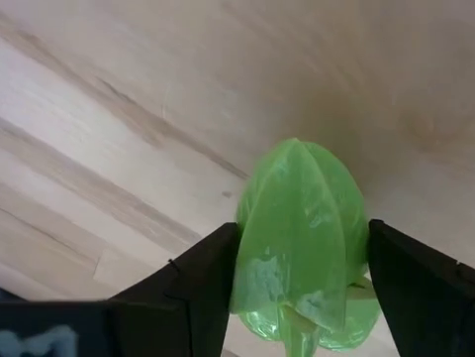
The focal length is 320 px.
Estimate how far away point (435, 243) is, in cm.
12.5
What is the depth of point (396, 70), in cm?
9.1
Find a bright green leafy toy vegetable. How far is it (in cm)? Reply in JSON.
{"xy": [305, 303], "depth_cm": 8.9}
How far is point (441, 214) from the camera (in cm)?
11.6
